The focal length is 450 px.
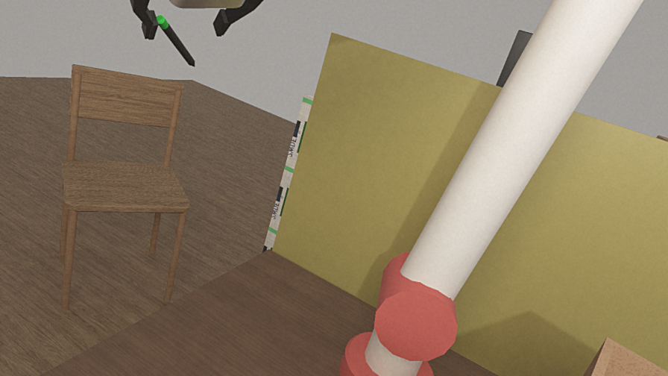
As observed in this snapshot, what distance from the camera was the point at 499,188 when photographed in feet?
1.541

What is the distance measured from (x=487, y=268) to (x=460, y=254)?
23.9cm

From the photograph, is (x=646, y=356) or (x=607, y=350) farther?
(x=646, y=356)

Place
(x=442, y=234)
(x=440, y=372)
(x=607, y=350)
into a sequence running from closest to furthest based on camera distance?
(x=607, y=350), (x=442, y=234), (x=440, y=372)

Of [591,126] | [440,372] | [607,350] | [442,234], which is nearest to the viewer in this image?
[607,350]

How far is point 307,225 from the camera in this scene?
0.844m

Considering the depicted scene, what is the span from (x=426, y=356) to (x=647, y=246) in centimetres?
34.4

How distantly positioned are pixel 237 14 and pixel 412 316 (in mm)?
396

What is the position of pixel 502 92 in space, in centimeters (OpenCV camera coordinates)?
(17.6, -10.0, 47.2)

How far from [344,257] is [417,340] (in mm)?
311

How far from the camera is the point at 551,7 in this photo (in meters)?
0.437

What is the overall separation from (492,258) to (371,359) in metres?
0.258

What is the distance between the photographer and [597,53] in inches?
16.53

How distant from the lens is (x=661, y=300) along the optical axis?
611 mm

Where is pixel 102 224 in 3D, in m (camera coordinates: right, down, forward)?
(-1.189, 0.190, 2.314)

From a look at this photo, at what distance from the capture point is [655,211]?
23.39 inches

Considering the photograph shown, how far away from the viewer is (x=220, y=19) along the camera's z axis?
0.518 meters

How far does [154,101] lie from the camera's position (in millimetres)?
1917

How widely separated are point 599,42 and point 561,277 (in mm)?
373

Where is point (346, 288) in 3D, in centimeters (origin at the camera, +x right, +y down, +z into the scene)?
(2.3, 18.5, 83.3)

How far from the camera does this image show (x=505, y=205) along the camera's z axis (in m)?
0.480
